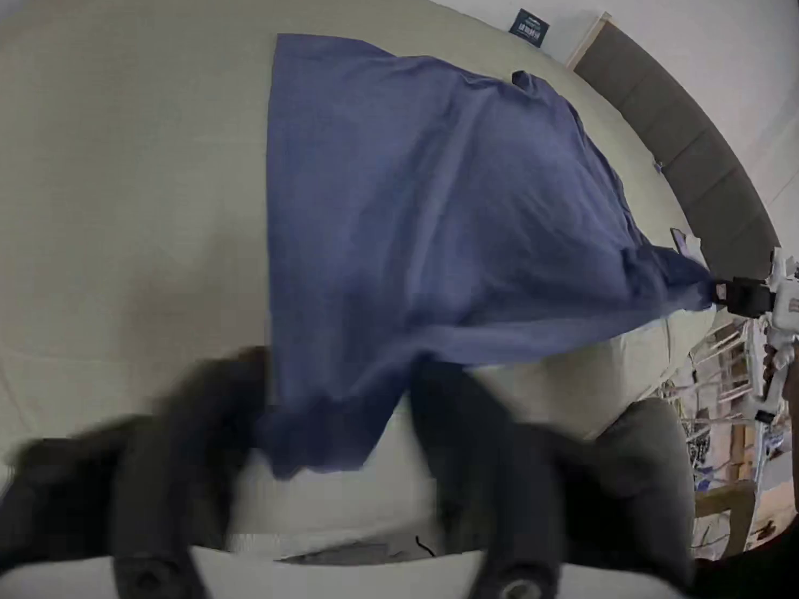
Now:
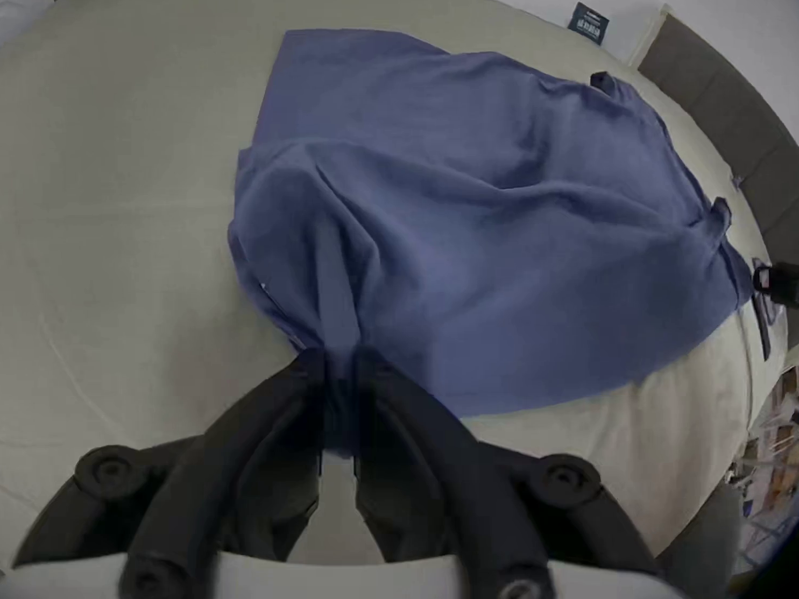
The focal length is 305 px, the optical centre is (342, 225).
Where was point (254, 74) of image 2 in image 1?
[264, 63]
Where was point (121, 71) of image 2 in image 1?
[150, 52]
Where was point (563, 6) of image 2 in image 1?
[506, 12]
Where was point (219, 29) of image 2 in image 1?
[225, 26]
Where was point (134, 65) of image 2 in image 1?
[160, 48]
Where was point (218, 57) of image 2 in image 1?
[232, 48]
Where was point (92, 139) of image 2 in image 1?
[142, 101]
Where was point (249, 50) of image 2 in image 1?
[255, 45]
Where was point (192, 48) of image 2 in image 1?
[208, 39]
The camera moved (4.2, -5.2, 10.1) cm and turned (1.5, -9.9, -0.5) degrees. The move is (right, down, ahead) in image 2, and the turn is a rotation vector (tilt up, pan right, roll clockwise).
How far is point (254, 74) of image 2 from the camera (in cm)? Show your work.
In image 1: (264, 63)
Lens distortion: too large to triangulate
Estimated depth ≈ 23.5 cm
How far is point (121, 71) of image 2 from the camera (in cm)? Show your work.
In image 1: (150, 52)
Lens distortion: too large to triangulate
Estimated depth ≈ 23.3 cm
